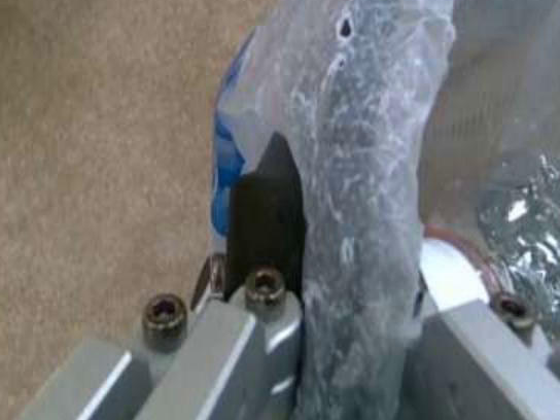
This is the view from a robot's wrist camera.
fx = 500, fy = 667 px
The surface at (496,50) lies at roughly 17.5 cm from the camera.
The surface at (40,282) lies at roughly 50.5 cm from the camera.
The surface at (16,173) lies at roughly 55.3 cm from the camera.
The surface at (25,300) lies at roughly 49.8 cm from the camera.
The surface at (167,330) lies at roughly 9.2 cm from the camera.
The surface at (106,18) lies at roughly 62.9 cm from the camera.
